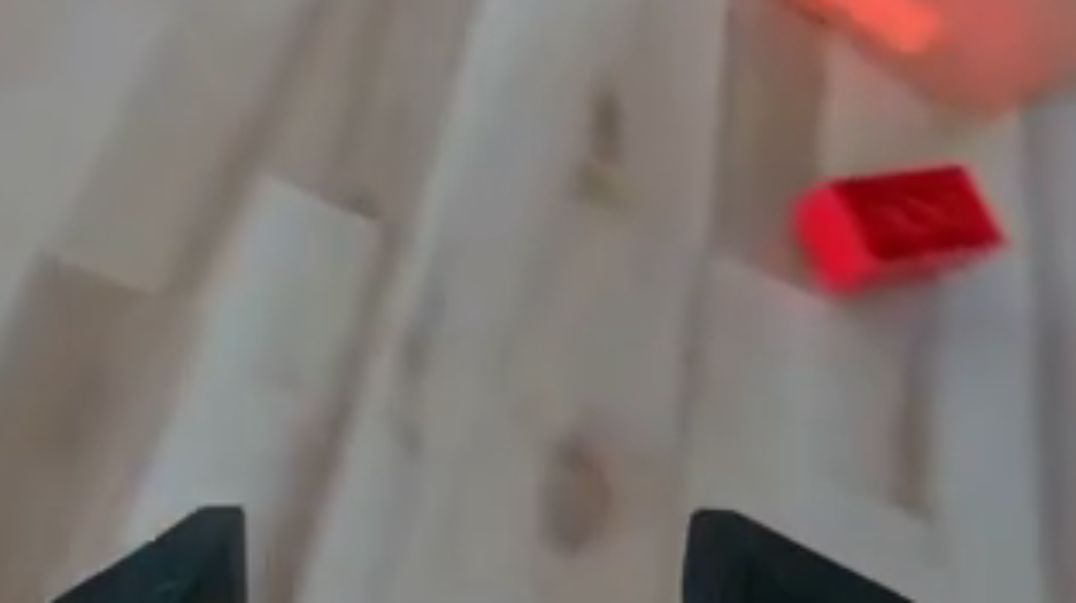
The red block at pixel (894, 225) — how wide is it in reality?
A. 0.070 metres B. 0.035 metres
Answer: B
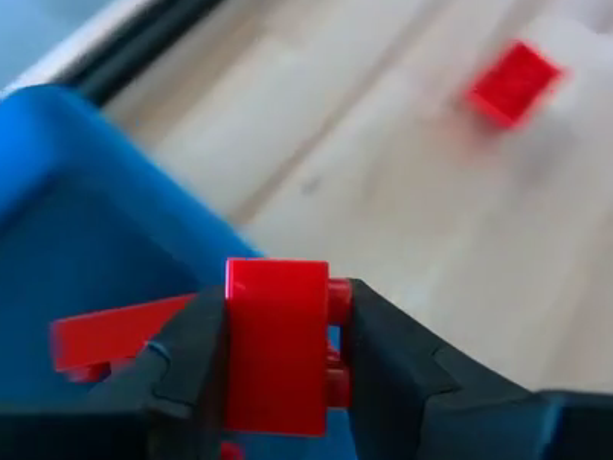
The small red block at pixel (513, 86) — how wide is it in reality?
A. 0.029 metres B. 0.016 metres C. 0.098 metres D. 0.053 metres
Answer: A
